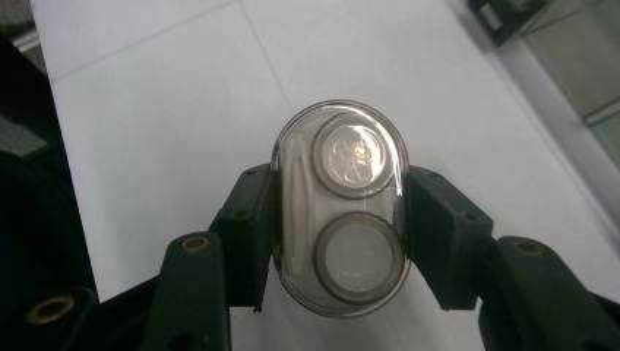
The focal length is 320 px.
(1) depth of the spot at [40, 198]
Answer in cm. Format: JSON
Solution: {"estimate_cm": 20.3}
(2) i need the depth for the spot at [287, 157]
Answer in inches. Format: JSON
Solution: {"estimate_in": 3.4}
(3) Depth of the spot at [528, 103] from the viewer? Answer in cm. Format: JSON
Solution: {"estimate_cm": 13.8}
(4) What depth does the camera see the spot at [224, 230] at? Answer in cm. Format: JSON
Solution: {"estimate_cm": 6.9}
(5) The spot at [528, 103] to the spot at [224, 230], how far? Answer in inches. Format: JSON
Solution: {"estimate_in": 5.5}
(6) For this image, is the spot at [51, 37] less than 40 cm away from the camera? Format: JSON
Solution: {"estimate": true}
